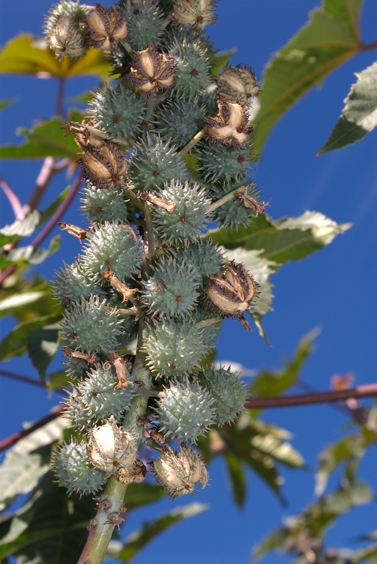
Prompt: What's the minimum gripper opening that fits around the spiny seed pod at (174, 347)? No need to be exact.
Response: 1 inch

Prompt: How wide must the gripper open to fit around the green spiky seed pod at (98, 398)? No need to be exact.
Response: 1 inch

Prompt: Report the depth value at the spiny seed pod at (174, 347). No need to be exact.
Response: 11 inches

